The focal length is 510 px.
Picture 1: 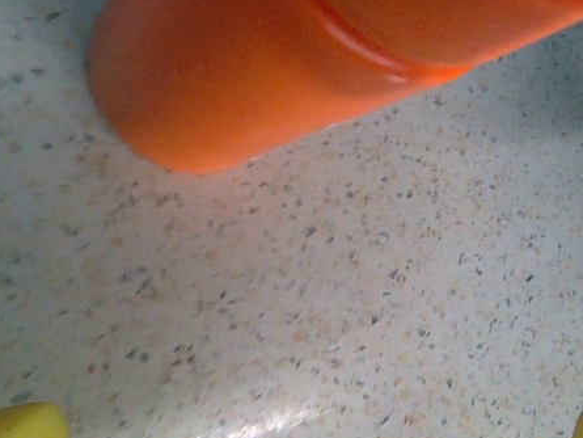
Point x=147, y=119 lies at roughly 117 mm from the camera.
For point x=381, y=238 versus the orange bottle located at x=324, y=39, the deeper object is point x=381, y=238.
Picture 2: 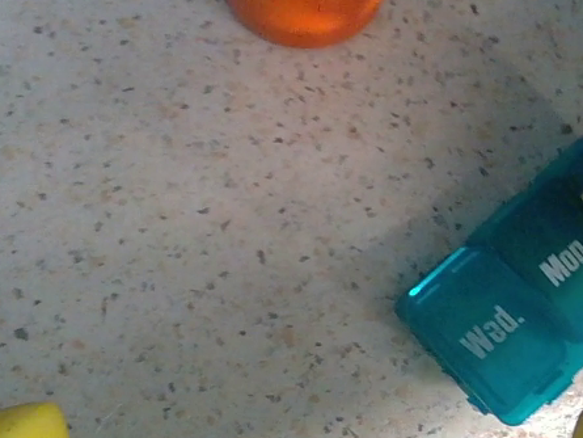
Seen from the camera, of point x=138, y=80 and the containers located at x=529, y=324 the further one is point x=138, y=80.
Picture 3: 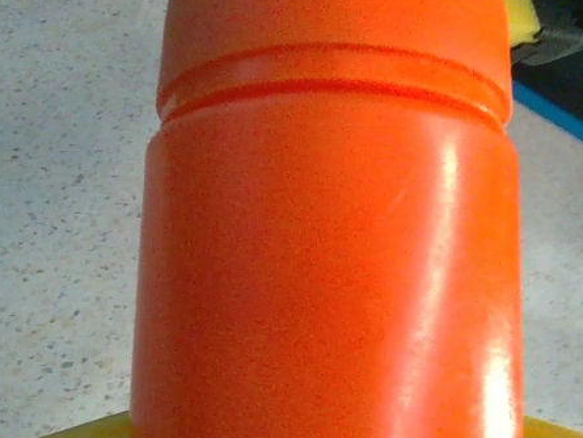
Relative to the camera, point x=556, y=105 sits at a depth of 598 mm.
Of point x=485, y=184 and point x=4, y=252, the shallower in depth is point x=485, y=184.
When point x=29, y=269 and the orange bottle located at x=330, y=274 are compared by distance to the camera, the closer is the orange bottle located at x=330, y=274.
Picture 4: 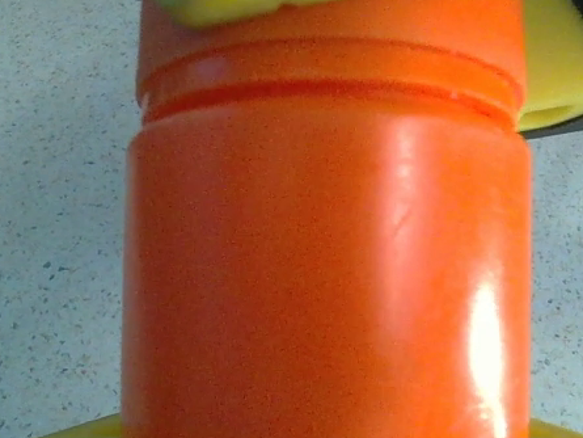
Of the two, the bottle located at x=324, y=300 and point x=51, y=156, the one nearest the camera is the bottle located at x=324, y=300.
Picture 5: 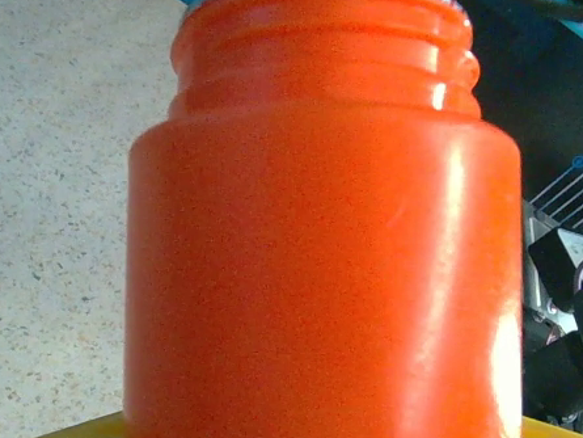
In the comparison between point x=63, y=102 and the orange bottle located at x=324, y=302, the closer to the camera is the orange bottle located at x=324, y=302.
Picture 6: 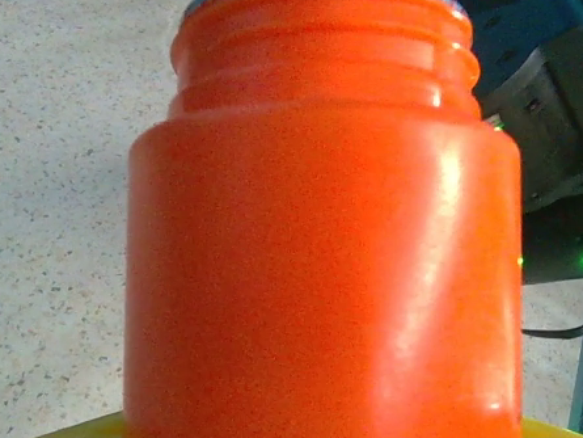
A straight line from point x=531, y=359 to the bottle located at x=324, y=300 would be 445 mm long.
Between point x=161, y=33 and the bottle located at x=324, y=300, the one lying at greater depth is point x=161, y=33.
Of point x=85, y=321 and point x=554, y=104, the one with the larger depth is point x=85, y=321.
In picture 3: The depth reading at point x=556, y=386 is 328 mm.
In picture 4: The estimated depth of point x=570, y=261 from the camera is 299 mm.
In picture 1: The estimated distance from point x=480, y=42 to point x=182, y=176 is 98 mm.
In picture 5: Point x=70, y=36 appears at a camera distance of 473 mm.
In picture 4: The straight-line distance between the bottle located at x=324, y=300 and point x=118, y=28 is 432 mm.
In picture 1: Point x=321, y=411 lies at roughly 160 mm from the camera.
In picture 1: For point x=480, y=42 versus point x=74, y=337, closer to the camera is point x=480, y=42.
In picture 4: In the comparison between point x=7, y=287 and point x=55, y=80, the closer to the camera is point x=7, y=287.
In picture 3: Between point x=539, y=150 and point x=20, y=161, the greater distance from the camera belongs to point x=539, y=150.
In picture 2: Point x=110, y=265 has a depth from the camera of 152 mm.
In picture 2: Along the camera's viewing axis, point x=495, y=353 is 125 mm out.
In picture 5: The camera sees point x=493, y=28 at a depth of 579 mm.
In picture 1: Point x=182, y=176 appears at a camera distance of 144 mm.
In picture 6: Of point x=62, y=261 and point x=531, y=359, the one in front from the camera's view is point x=62, y=261.
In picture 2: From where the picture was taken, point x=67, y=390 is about 147 mm away.
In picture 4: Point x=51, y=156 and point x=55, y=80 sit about 76 mm from each other.
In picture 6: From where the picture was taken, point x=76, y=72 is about 431 mm away.
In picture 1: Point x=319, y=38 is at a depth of 68 mm.
